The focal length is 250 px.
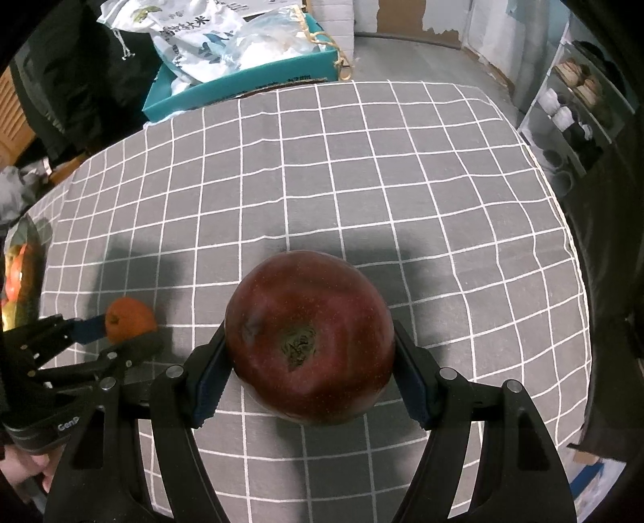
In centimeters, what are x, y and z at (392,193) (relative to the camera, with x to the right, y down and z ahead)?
(6.5, -5.4, 18.9)

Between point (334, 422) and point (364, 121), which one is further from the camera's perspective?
point (364, 121)

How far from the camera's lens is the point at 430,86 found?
203 mm

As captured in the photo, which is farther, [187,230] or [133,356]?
[187,230]

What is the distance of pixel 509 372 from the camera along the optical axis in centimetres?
12.4

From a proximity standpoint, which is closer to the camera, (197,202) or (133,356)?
(133,356)

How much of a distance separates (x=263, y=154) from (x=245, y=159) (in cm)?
1.7

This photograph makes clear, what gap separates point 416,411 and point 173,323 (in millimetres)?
181

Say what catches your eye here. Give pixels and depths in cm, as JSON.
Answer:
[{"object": "apple", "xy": [310, 337], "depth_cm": 7.5}]

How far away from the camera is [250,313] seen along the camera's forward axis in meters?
0.083

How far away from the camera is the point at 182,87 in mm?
359

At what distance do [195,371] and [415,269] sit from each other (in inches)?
5.97

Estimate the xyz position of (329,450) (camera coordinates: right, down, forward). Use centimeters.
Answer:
(1.2, 12.2, 12.5)

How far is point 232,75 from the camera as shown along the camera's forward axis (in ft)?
0.967

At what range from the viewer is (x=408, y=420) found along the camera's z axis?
129 mm

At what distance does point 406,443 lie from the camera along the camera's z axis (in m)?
0.122

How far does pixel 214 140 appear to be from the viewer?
215mm

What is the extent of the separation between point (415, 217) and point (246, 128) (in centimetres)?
17.5
